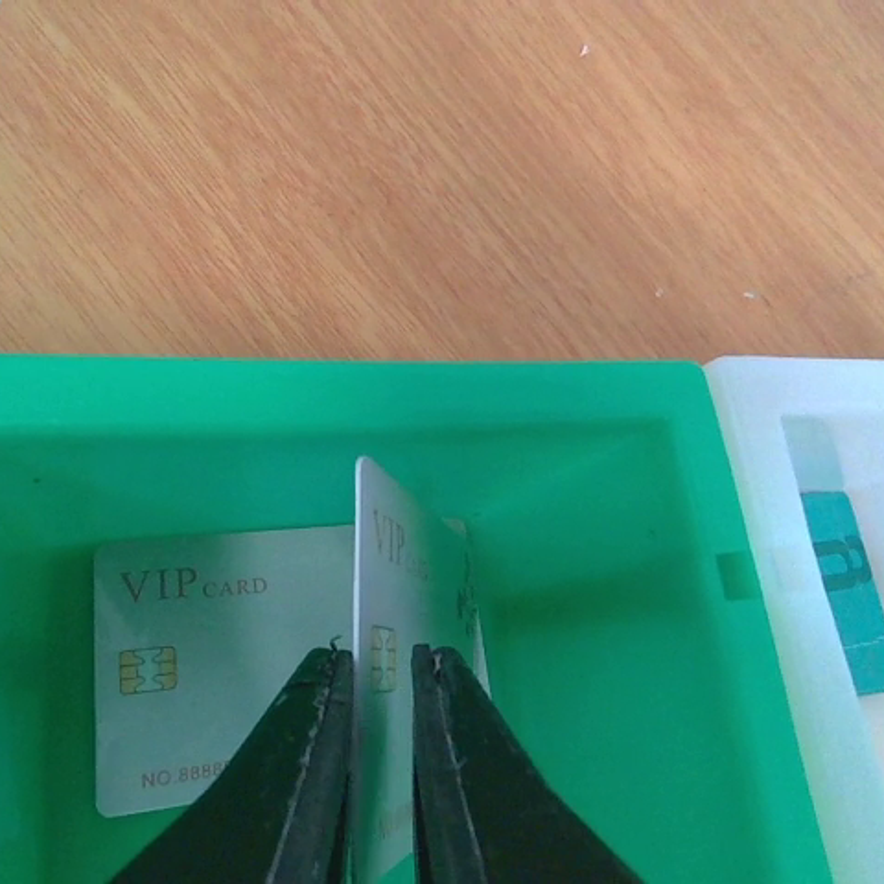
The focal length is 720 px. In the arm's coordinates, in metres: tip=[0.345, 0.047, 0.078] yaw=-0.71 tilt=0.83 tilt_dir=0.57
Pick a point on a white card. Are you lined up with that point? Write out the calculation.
White card: pixel (207, 621)
Going straight down, the gripper lands at: (383, 691)
Error right in the image: about -0.019 m
Error up in the image: about 0.013 m
Image right, in the arm's axes = (cos(yaw), sin(yaw)) = (cos(-0.71), sin(-0.71)) = (0.758, -0.652)
Image up, in the arm's axes = (-sin(yaw), cos(yaw)) = (0.652, 0.758)
Move = error right * image right + error up * image up = -0.019 * (0.758, -0.652) + 0.013 * (0.652, 0.758) = (-0.006, 0.022) m
Goal = tip + move = (0.345, 0.047) + (-0.006, 0.022) = (0.339, 0.069) m
Distance to move = sqrt((-0.006)^2 + 0.022^2) = 0.023 m
Lined up (within 0.02 m)? 0.023 >= 0.02, so no
